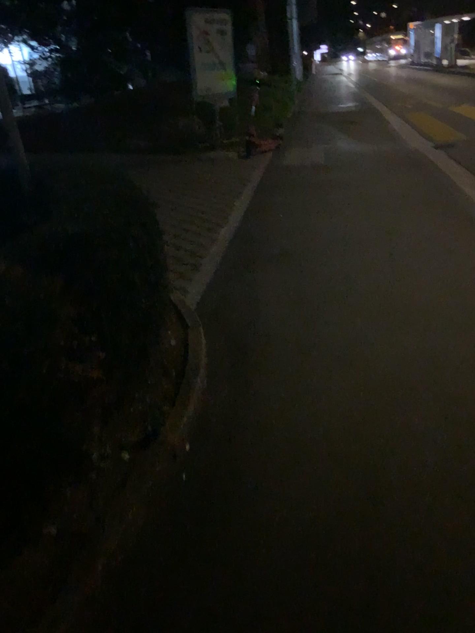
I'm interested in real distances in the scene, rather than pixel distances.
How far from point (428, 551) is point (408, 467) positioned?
1.27ft

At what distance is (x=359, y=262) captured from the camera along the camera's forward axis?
4082 millimetres

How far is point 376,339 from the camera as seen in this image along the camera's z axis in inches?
117

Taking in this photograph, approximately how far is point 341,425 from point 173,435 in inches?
28.4

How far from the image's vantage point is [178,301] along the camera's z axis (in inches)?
140

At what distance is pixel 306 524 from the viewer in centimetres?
180

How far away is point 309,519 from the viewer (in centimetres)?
182

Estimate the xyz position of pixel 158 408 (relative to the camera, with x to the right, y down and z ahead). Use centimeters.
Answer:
(-35, 44, 236)

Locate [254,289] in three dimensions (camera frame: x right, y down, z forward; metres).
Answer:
(0.13, -0.14, 3.72)

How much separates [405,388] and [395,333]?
566 mm

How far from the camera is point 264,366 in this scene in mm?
2766

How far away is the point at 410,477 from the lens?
196 cm

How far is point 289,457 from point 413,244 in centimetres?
280

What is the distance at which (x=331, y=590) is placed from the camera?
156cm

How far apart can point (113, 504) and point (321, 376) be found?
1.24 m

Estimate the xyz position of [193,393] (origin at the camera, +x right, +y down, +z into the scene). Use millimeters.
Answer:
(-207, 398, 2514)

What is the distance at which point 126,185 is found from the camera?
2.71 m
